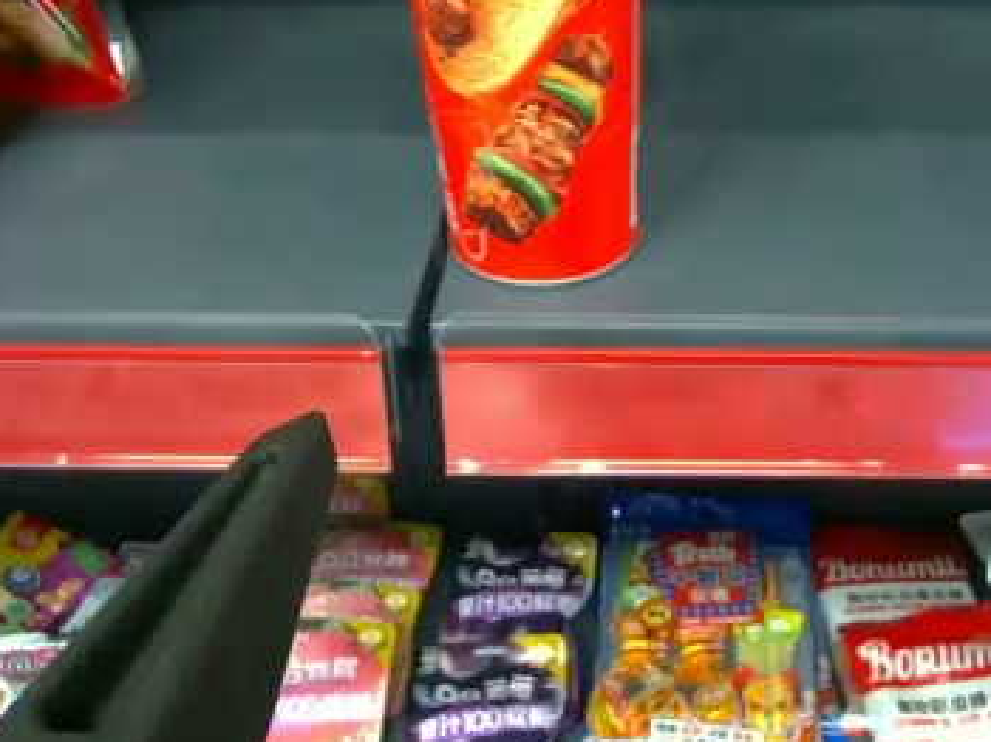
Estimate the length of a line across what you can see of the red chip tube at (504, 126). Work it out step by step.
Physical span ≈ 6.0 cm
Endpoints: (434, 126), (635, 126)
Span in pixels = 635 - 434 = 201 px
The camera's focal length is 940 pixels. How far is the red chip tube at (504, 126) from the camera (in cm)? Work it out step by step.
Distance = focal length * physical span / span in pixels = 940 * 6.0 / 201 = 28.1 cm
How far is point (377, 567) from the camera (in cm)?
70.6
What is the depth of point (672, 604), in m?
0.668
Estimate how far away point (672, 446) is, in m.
0.290
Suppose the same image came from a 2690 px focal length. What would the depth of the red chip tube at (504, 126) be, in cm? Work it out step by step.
Distance = focal length * physical span / span in pixels = 2690 * 6.0 / 201 = 80.3 cm
